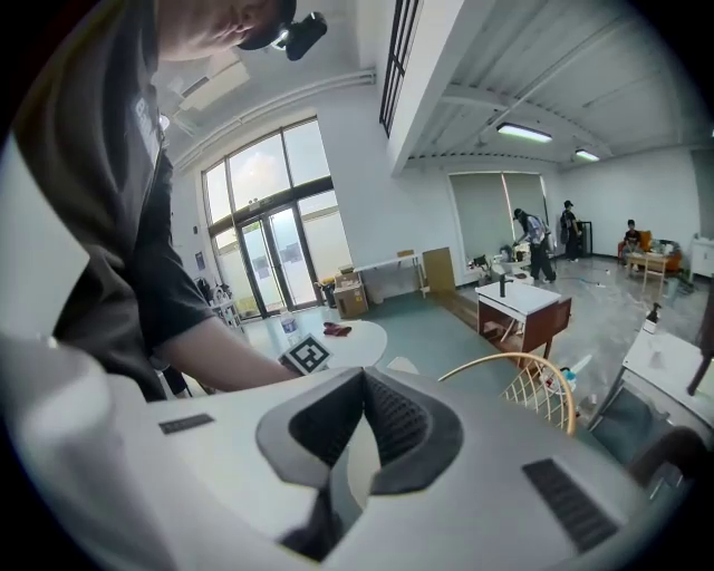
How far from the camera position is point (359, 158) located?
2.798 metres

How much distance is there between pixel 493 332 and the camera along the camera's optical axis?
1.390 meters

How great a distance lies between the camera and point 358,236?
310.6cm

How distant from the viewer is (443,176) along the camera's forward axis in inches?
112.94

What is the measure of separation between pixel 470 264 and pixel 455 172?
6.593ft

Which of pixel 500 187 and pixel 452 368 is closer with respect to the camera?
pixel 452 368

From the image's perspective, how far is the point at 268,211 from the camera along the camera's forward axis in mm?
3191

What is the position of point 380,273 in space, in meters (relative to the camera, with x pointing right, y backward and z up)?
(0.394, -3.108, 0.172)

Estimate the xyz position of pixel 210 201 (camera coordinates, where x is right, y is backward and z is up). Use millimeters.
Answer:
(-3780, -3184, 2071)

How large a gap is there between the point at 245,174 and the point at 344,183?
95.55 inches

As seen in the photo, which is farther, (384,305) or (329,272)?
(329,272)

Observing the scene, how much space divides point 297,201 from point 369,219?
5.146ft

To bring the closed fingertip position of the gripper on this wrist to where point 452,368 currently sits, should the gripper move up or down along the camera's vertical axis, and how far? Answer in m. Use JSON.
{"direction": "down", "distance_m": 0.619}

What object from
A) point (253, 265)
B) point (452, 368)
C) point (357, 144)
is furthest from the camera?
point (253, 265)

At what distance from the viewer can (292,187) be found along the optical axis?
3097 millimetres

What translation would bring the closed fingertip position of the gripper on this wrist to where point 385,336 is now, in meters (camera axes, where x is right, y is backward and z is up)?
(0.117, -0.594, -0.176)

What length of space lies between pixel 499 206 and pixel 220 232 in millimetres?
6624

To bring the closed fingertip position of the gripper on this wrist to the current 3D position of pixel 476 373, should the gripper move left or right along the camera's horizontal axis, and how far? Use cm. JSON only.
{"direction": "right", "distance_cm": 88.6}

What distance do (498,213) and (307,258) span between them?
4434 mm

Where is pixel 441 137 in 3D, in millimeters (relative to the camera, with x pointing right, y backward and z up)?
(1282, -2011, 2292)

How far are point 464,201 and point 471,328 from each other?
286.0 cm

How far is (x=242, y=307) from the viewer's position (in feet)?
11.984

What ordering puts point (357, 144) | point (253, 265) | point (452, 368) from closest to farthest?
point (452, 368)
point (357, 144)
point (253, 265)

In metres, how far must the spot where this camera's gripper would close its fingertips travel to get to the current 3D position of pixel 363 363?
0.498

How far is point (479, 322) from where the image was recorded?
4.582 feet

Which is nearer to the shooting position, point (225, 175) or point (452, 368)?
point (452, 368)

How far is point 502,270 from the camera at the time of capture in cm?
270.6
